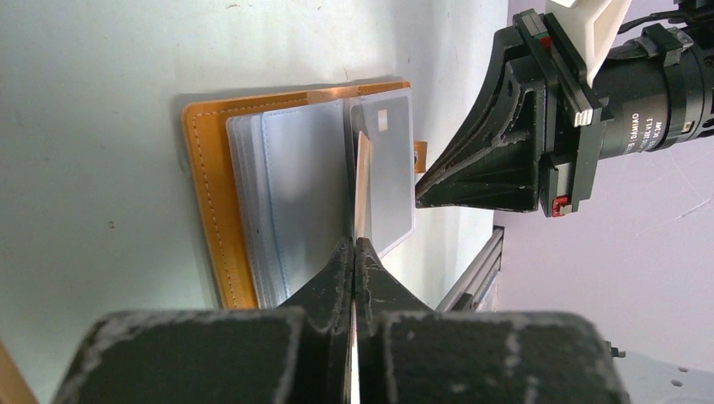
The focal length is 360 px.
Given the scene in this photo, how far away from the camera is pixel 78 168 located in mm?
90

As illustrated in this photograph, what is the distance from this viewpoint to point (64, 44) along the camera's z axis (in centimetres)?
8.5

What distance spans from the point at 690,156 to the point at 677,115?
402 millimetres

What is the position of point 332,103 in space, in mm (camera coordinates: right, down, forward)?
(-12, -44, 160)

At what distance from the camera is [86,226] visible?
0.093 m

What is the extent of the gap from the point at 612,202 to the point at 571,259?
0.353ft

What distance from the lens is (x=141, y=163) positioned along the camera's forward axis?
0.103 metres

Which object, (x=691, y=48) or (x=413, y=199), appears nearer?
(x=691, y=48)

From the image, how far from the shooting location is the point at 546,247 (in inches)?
22.91

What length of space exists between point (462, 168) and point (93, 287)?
19.0 centimetres

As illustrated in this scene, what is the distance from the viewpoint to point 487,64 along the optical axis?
16.05 inches

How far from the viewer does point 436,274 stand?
344 mm

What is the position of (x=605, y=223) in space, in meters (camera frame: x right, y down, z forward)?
(0.363, 0.030, 0.527)

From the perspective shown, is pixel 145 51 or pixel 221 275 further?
pixel 221 275

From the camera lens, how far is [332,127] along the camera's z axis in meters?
0.158

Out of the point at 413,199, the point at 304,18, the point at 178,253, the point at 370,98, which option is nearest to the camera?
the point at 178,253

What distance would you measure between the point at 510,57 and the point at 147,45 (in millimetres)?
161

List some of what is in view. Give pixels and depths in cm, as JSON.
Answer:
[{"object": "open card holder", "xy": [206, 194], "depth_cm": 11.9}, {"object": "sleeves", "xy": [295, 194], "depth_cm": 13.9}]
